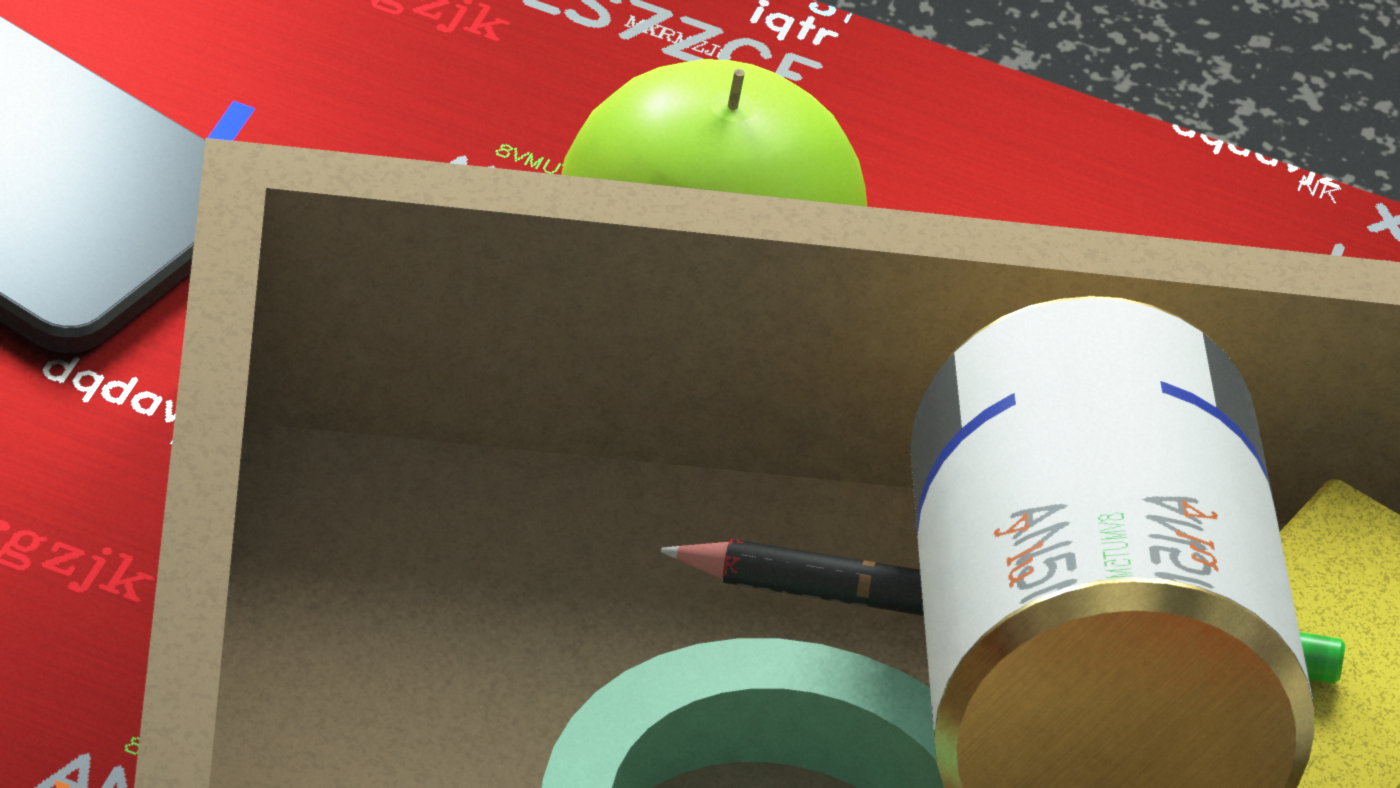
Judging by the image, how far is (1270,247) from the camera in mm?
1119

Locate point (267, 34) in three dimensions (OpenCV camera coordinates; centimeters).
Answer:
(-10.7, -8.9, 112.1)

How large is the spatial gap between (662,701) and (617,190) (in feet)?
0.379

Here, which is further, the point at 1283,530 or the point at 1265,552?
the point at 1283,530

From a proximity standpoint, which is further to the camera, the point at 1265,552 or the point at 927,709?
the point at 927,709

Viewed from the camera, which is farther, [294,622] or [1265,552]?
[294,622]

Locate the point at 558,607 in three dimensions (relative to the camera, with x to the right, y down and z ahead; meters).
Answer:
(-0.031, 0.047, 0.996)

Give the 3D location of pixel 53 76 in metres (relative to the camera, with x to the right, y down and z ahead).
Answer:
(-0.155, -0.076, 1.087)

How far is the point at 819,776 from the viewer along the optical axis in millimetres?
972

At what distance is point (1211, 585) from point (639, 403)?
7.48 inches

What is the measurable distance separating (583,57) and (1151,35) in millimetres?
1206

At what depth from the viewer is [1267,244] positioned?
111.9 centimetres

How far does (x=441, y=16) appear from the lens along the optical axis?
3.725 ft

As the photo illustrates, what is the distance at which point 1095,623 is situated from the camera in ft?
2.835

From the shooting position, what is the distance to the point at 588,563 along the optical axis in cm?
100.7

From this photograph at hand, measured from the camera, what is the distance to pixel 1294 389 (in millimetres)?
1016

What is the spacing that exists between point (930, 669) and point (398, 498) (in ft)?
0.535

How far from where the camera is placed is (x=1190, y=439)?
911 millimetres

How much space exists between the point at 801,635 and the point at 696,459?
0.178 feet

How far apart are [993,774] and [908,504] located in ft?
0.518

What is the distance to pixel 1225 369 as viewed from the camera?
0.949m
